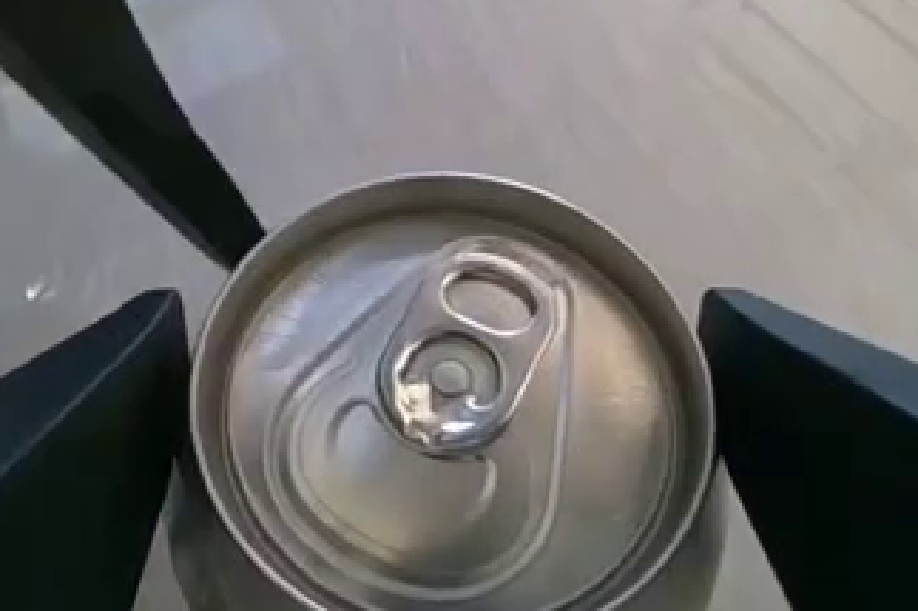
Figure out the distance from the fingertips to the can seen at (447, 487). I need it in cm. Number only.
2.1
